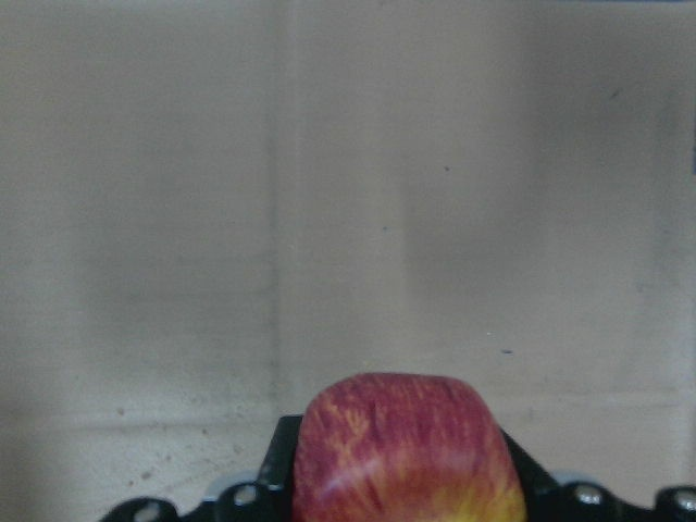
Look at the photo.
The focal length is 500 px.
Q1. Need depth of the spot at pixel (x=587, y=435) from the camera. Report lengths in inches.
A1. It's 11.9 inches away.

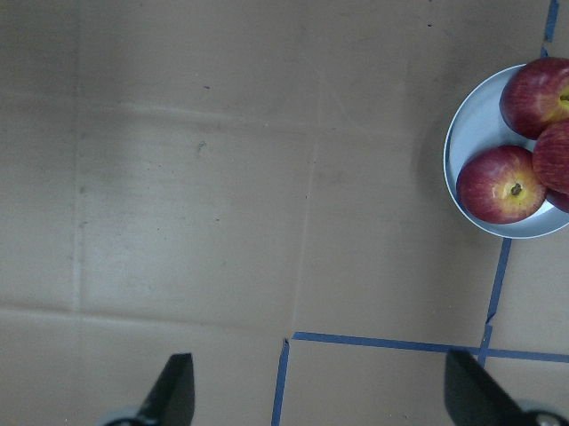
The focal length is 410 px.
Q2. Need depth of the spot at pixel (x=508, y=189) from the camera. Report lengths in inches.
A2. It's 15.4 inches away.

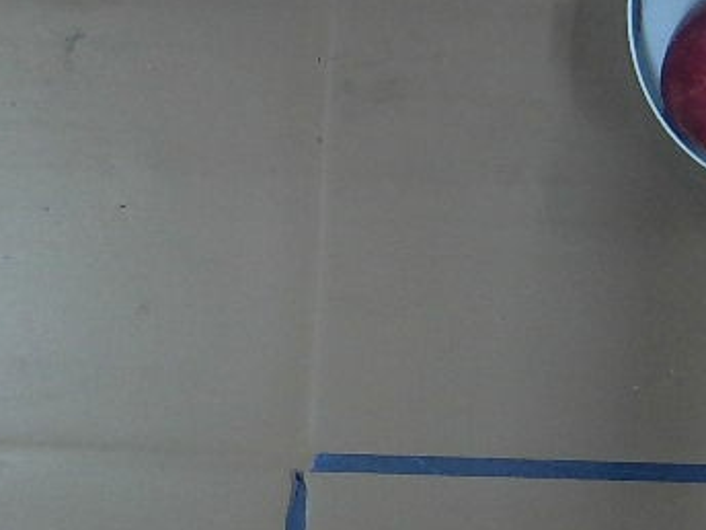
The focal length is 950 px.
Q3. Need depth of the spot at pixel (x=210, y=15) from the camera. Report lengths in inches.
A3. It's 17.3 inches away.

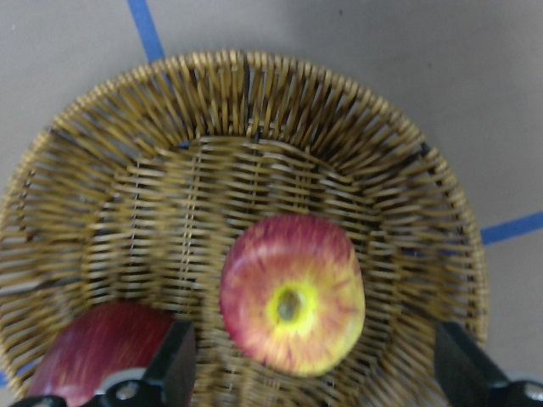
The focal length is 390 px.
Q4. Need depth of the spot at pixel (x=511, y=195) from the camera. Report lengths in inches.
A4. It's 8.3 inches away.

